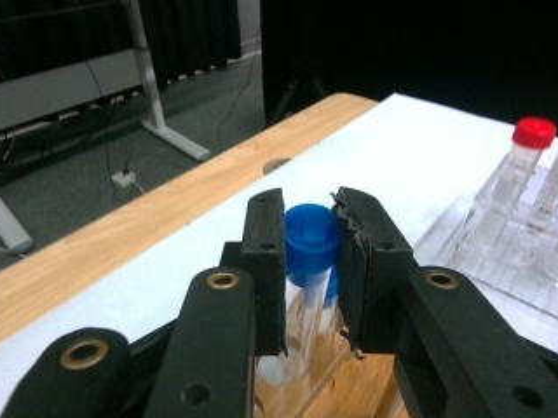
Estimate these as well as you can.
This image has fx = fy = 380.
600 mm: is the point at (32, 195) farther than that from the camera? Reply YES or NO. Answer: YES
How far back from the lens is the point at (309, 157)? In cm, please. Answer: ~44.0 cm
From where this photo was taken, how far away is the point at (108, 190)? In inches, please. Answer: ~56.0 in
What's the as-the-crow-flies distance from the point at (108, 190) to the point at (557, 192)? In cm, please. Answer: ~143.2 cm
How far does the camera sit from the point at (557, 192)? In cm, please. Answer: ~26.9 cm
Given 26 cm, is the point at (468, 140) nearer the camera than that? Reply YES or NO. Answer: NO
